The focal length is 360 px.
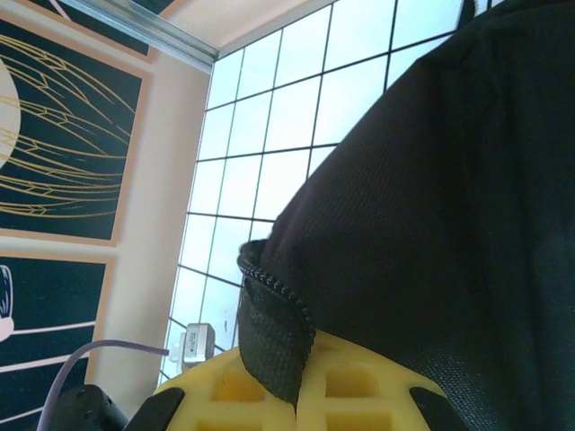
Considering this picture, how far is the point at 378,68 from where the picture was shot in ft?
1.308

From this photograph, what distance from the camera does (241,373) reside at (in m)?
0.071

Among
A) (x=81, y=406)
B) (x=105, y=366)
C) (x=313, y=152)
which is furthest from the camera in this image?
(x=105, y=366)

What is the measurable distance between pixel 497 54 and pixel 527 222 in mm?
129

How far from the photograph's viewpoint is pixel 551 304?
212mm

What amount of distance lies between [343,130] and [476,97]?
176mm

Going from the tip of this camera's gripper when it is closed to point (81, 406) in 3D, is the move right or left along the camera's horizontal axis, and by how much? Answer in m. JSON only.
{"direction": "left", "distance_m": 0.172}

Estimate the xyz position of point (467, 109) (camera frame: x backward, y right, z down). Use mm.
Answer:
(-263, 135, -82)

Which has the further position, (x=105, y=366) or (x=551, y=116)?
(x=105, y=366)

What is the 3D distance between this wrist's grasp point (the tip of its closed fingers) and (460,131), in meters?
0.231

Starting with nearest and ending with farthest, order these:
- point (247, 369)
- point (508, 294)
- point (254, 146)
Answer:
point (247, 369)
point (508, 294)
point (254, 146)

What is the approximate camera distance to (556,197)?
0.227 metres

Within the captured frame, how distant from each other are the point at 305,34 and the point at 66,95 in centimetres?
40.5

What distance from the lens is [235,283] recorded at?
1.743ft

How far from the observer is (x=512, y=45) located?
26.0 cm

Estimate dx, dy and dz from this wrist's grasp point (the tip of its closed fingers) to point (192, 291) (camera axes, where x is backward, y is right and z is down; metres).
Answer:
(-0.524, -0.167, 0.091)

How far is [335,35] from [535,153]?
1.020 ft

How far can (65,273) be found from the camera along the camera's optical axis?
1.957ft

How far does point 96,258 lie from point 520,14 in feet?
2.186

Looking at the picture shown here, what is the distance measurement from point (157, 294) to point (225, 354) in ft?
2.219

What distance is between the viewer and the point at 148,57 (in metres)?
0.664

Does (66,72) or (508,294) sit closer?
(508,294)

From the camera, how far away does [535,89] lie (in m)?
0.245

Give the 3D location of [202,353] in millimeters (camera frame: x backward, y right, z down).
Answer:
(-368, -88, 139)

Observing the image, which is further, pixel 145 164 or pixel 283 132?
pixel 145 164

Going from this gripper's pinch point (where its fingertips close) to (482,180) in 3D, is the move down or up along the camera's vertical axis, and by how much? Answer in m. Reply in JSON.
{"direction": "up", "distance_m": 0.062}

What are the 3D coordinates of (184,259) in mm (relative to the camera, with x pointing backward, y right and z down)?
(-656, -190, 73)
